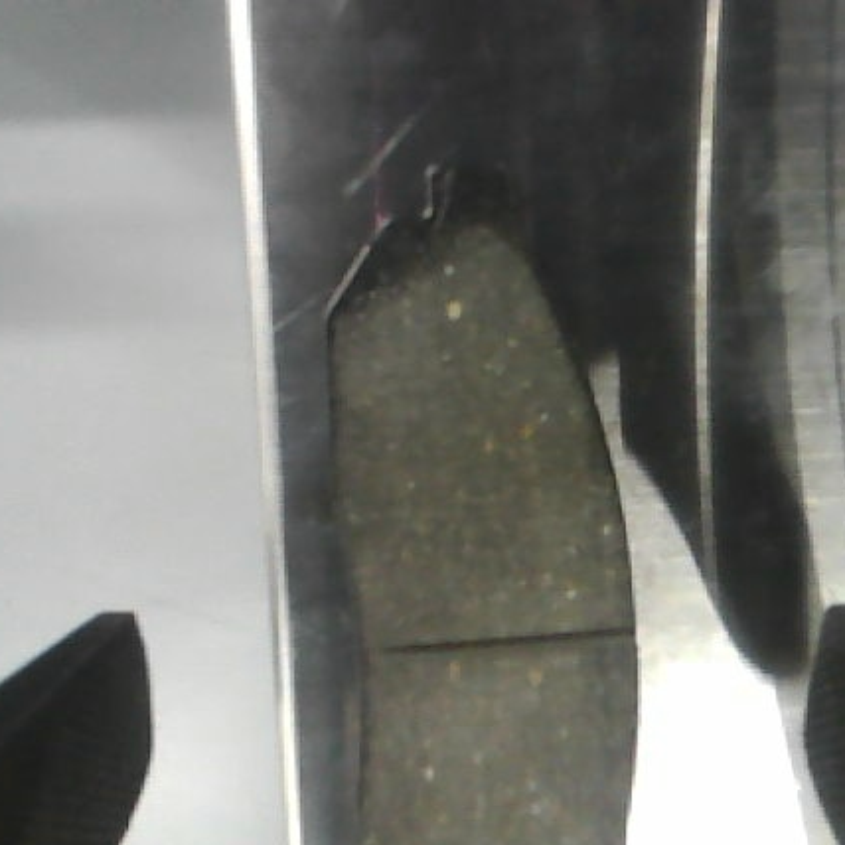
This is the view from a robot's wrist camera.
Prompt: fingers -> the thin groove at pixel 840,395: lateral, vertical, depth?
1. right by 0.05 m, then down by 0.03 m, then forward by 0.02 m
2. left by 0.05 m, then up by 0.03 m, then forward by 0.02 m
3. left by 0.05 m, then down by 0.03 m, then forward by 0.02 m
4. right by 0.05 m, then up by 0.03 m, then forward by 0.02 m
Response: 4

